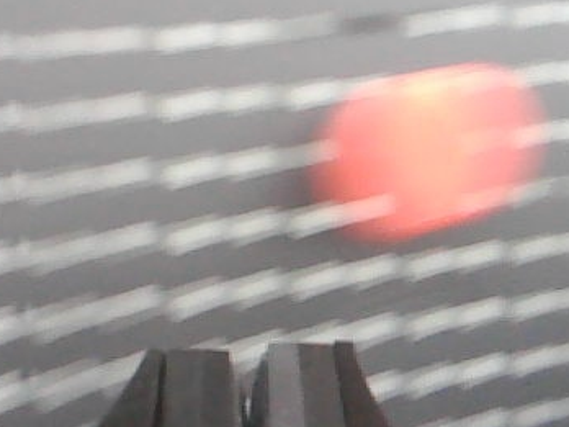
Length of the straight line joining the spot at pixel (x=219, y=308) and the spot at pixel (x=345, y=370)? The real-world distance between the spot at pixel (x=219, y=308) and the spot at pixel (x=345, y=370) is approximately 9.8 centimetres.
Is the red button at (x=429, y=151) nearer than 30 centimetres to the camera or not? Write 1 for yes and 0 for no. 1
The spot at pixel (x=219, y=308) — depth? The estimated depth of the spot at pixel (x=219, y=308) from the camera is 20.0 centimetres.
Which is the more distant of the spot at pixel (x=383, y=143) and the spot at pixel (x=345, y=370)? Out of the spot at pixel (x=383, y=143) and the spot at pixel (x=345, y=370), the one further from the camera is the spot at pixel (x=383, y=143).
What depth does the camera see the spot at pixel (x=246, y=116) at? The camera sees the spot at pixel (x=246, y=116) at a depth of 19.5 centimetres.
Depth of the spot at pixel (x=113, y=264) from the viewer? The distance between the lens and the spot at pixel (x=113, y=264) is 18.9 centimetres.
At what distance from the camera does the spot at pixel (x=455, y=10) appear? Along the camera's viewing axis, the spot at pixel (x=455, y=10) is 21.1 centimetres out.
